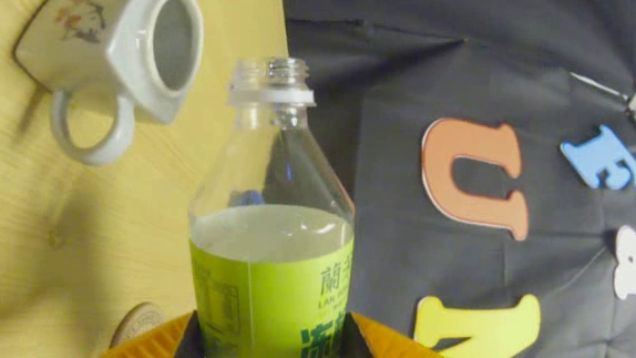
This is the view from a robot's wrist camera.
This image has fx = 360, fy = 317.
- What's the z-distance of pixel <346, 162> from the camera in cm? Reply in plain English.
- It's roughly 74.5 centimetres from the lens.
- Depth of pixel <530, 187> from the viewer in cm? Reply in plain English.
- Pixel <530, 187> sits about 79.9 centimetres away.
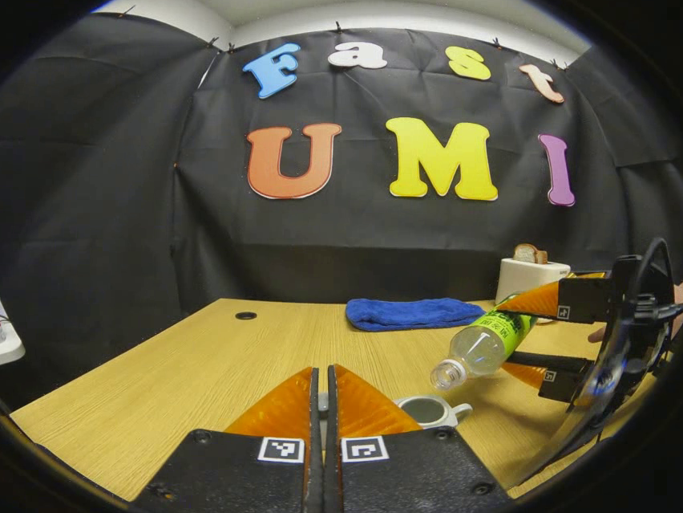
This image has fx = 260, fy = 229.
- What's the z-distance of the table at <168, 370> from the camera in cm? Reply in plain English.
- It's roughly 28.1 centimetres from the lens.
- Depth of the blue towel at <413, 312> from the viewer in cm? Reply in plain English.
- The blue towel at <413, 312> sits about 56.3 centimetres away.
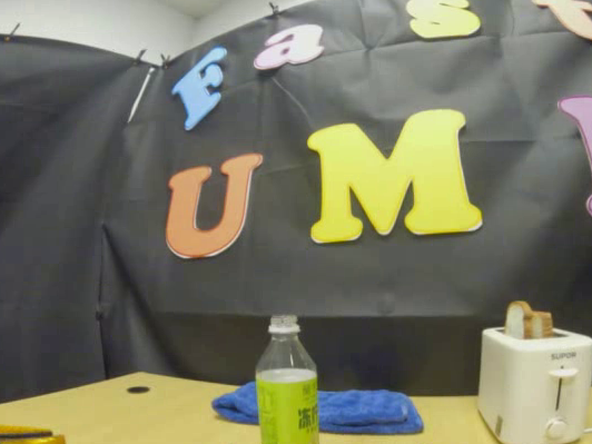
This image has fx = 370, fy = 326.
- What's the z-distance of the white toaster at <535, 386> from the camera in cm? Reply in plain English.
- It's roughly 30.1 centimetres from the lens.
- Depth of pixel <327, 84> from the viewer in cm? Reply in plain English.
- Pixel <327, 84> sits about 93.5 centimetres away.
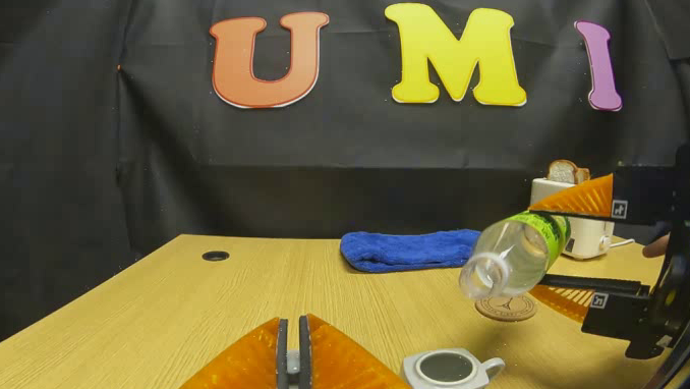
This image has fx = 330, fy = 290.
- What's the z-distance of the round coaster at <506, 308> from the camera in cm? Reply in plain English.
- It's roughly 37.0 centimetres from the lens.
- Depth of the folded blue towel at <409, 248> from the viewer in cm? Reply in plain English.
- The folded blue towel at <409, 248> sits about 59.0 centimetres away.
